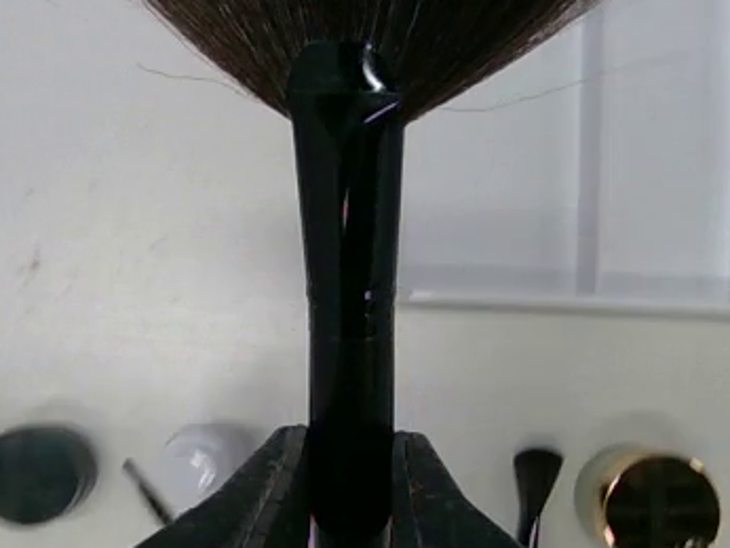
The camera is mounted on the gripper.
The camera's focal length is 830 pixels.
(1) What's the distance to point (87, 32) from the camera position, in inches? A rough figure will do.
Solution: About 16 in.
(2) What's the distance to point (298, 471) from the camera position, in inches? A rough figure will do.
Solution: About 5 in.
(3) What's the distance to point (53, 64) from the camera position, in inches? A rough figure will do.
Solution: About 16 in.
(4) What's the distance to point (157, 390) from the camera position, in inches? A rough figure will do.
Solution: About 16 in.
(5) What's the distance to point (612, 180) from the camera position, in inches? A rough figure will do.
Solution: About 16 in.
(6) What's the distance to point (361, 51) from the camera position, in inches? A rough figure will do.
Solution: About 4 in.
